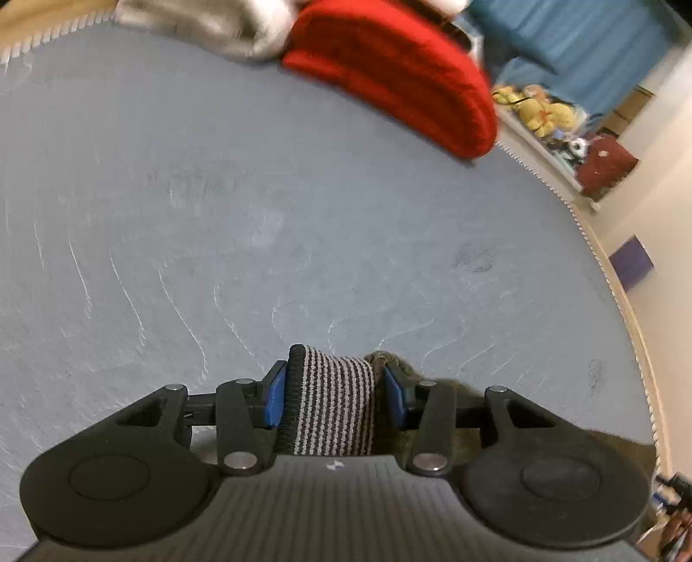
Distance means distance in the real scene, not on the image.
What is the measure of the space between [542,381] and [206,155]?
0.594 m

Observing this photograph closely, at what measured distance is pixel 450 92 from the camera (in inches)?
23.42

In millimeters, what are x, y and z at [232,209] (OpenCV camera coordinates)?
(-116, -88, 333)

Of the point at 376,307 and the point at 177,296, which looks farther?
the point at 376,307

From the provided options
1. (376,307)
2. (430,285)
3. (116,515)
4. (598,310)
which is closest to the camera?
(116,515)

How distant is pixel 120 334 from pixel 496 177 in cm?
103.3

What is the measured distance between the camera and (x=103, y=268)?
0.229 m

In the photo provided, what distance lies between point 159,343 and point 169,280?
6.0 centimetres

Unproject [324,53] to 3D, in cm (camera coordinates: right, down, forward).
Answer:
(-3.1, -53.7, 58.8)

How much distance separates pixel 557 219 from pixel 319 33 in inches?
42.09

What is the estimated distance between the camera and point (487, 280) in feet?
1.634

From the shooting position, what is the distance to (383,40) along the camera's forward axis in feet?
1.724

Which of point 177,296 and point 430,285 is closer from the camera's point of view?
point 177,296

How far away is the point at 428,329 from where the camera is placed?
369 millimetres

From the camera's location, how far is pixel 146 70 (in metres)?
0.428

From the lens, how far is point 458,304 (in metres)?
0.425

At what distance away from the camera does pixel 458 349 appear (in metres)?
0.373
